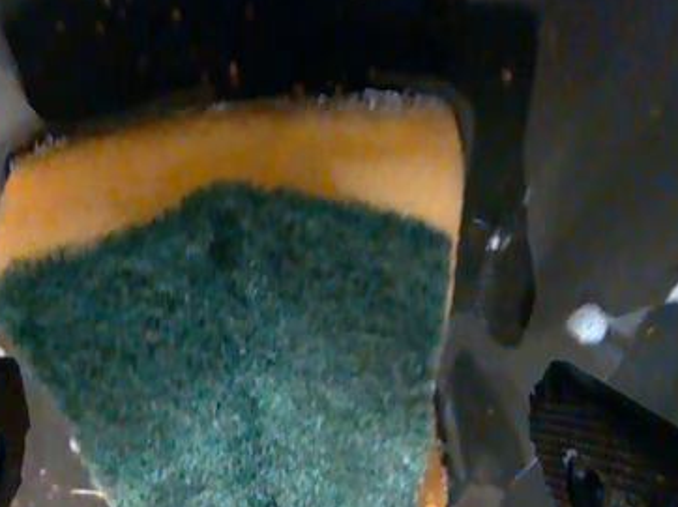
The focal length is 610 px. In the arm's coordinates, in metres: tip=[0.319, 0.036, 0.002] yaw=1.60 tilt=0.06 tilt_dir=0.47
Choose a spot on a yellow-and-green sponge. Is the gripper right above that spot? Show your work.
Yellow-and-green sponge: at (236, 307)
Where the gripper would land: (274, 393)
Error right in the picture ~ -0.005 m
Error up in the picture ~ 0.024 m
Picture right, in the arm's axes = (cos(yaw), sin(yaw)) = (cos(1.60), sin(1.60)) = (-0.029, 1.000)
Picture up, in the arm's axes = (-sin(yaw), cos(yaw)) = (-1.000, -0.029)
Move = error right * picture right + error up * picture up = -0.005 * (-0.029, 1.000) + 0.024 * (-1.000, -0.029) = (-0.024, -0.006) m
Goal = tip + move = (0.319, 0.036) + (-0.024, -0.006) = (0.295, 0.030) m
Length of the move = sqrt((-0.024)**2 + (-0.006)**2) = 0.025 m
Lined up (within 0.02 m)? 0.025 >= 0.02, so no
